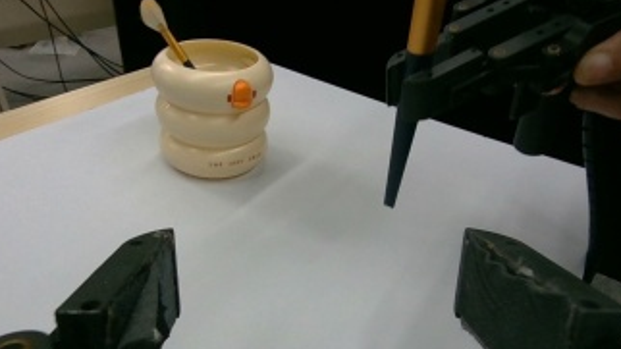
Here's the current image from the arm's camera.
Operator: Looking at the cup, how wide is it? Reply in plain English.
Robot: A gripper closing on the cup needs an opening of about 9.6 centimeters.
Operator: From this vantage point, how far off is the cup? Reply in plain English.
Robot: The distance between the lens and the cup is 33.7 centimeters.
